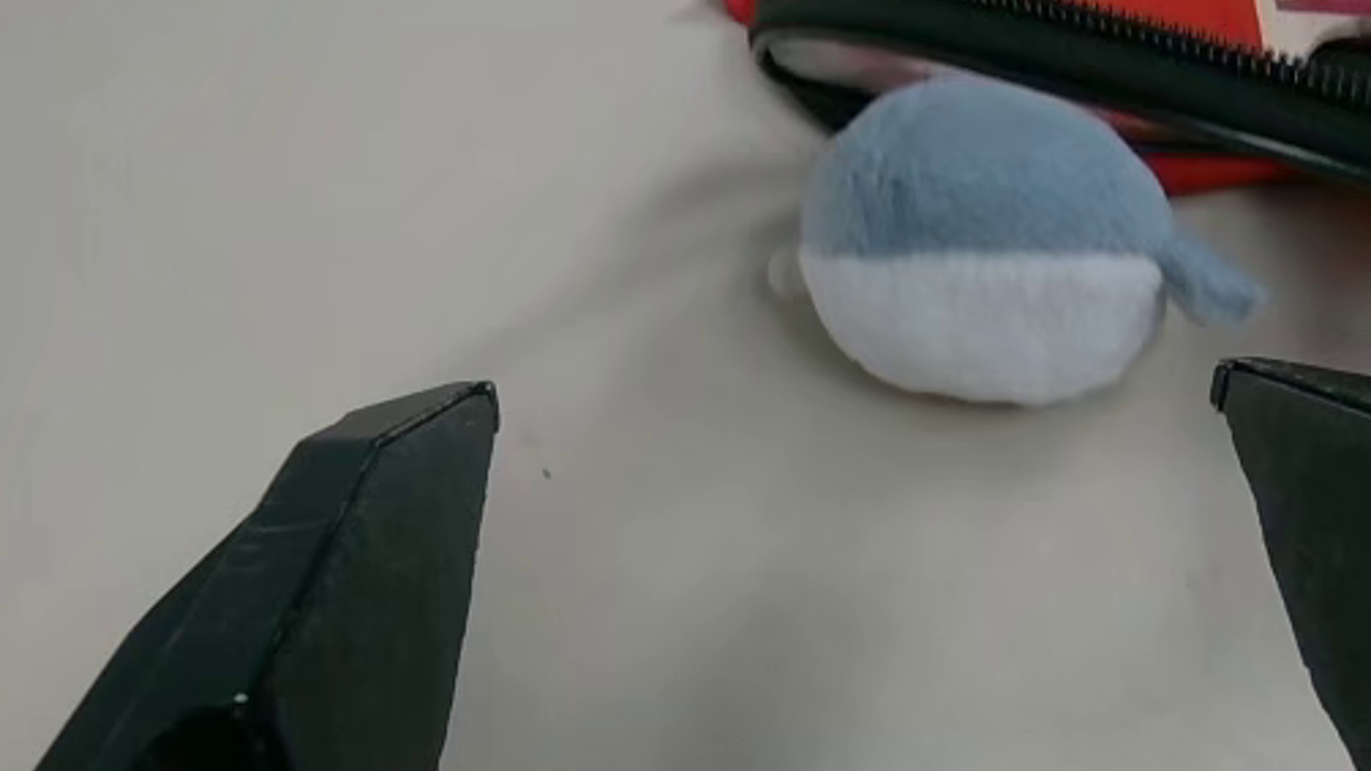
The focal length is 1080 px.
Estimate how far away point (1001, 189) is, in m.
0.187
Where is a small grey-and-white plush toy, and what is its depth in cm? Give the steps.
Location: (990, 241)
Opposite edges: (862, 114), (1108, 383)
Apparent size = √((1108 - 862)² + (383 - 114)²) = 365 px
Real size ≈ 6.8 cm
Depth = focal length · real size / apparent size = 1080 · 6.8 / 365 = 20.1 cm
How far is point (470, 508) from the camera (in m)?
0.096
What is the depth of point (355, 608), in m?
0.069
